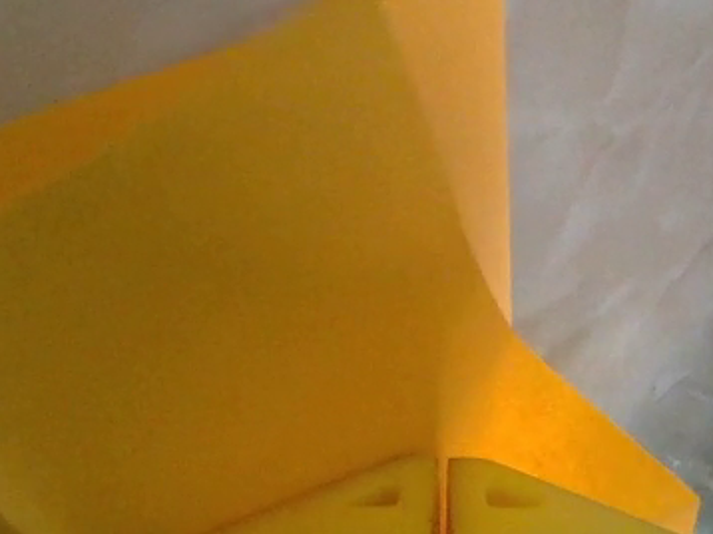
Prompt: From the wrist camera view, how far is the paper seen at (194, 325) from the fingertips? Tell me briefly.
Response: approx 0.045 m

